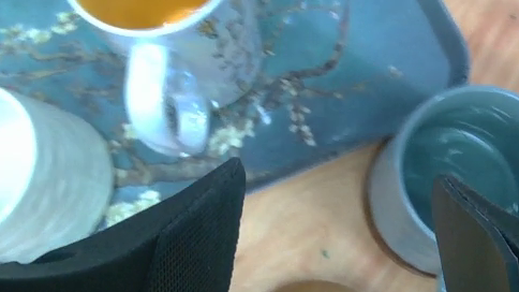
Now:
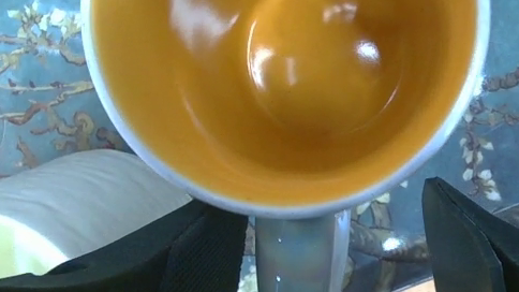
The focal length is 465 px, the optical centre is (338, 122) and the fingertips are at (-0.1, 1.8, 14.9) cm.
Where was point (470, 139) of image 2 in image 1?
[295, 106]
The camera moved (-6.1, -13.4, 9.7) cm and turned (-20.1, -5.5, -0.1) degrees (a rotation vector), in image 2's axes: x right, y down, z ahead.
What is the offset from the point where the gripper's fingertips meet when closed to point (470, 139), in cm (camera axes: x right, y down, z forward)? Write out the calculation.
In image 1: (295, 106)
Lens distortion: small
Corrected for the turn = (295, 106) rotated by (20.1, 5.5, 0.1) degrees = (339, -66)
Parallax in y = -66 − 139 = -205 px
Pixels from centre = -66 − 122 = -188 px
Depth = (focal length × move down − pixels from centre × move ahead) / parallax = (465 × (-13.4) − (-188) × 9.7) / (-205) = (-6231 − (-1823.6)) / (-205) = -4407.4 / (-205) = 21.5 cm
Right of the camera = (x − centre x) × depth / focal length = (470 − 338) × 21.5 / 465 = 6.1 cm
Down from the camera = (y − centre y) × depth / focal length = (139 − 122) × 21.5 / 465 = 0.8 cm
From the fingertips = (right, down, depth) − fingertips = (6.1, 0.8, 21.5) − (-0.1, 1.8, 14.9) = (6.2, -1.0, 6.6) cm
Between the fingers? no
